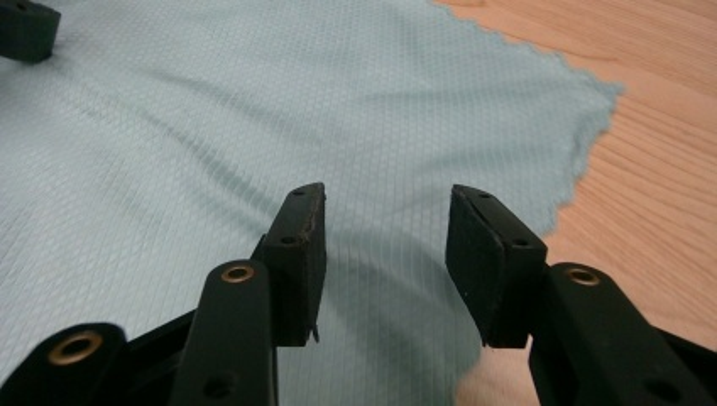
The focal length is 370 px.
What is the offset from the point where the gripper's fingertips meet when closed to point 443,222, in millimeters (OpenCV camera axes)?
(20, 0, 11)

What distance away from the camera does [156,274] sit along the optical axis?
0.372 feet

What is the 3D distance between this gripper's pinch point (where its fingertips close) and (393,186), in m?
0.021

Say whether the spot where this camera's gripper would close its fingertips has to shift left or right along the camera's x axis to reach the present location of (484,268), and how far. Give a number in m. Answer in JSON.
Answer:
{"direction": "right", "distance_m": 0.017}

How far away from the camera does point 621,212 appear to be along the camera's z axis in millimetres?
125

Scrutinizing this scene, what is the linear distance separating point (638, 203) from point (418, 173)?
0.252ft

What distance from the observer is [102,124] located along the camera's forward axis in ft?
0.465

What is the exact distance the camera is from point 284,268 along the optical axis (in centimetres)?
7.0

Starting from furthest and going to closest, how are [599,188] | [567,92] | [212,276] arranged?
[567,92]
[599,188]
[212,276]

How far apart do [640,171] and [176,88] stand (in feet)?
0.596

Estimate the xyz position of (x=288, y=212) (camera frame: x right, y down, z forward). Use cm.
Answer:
(-1.5, 0.2, 8.2)

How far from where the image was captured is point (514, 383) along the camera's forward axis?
10.1cm

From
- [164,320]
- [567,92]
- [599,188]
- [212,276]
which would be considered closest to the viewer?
[212,276]

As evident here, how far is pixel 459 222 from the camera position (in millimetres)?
89

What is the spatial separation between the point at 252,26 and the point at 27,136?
0.328ft

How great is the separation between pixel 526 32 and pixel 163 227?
172 millimetres

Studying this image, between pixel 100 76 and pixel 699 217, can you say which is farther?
pixel 100 76

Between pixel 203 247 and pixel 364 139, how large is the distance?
0.068 m

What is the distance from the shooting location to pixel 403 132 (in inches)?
5.53

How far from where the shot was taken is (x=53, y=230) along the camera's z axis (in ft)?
0.396

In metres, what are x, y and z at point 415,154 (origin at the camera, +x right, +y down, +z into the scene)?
(0.021, -0.018, 0.136)

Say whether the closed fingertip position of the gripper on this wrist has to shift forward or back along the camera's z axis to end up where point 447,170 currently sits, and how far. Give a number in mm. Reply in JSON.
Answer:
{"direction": "forward", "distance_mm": 20}

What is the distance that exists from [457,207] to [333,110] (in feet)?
0.245

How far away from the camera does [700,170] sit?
13.3 centimetres

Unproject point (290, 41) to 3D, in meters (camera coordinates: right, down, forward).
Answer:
(-0.030, -0.072, 0.164)

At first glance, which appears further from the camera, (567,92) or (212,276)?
(567,92)

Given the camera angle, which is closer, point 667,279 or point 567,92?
point 667,279
